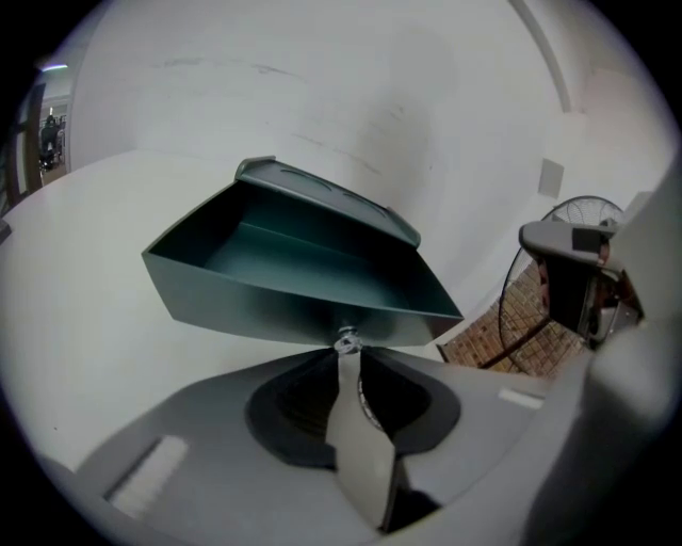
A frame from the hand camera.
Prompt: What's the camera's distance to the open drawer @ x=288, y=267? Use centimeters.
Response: 17.0

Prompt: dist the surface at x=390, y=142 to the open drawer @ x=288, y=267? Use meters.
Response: 0.498

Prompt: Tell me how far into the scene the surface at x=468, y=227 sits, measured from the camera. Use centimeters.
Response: 66.5

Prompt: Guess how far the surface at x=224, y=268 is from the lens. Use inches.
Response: 5.1

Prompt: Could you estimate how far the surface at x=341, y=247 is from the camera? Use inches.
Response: 8.7

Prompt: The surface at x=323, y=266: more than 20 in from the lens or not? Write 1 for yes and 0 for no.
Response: 0

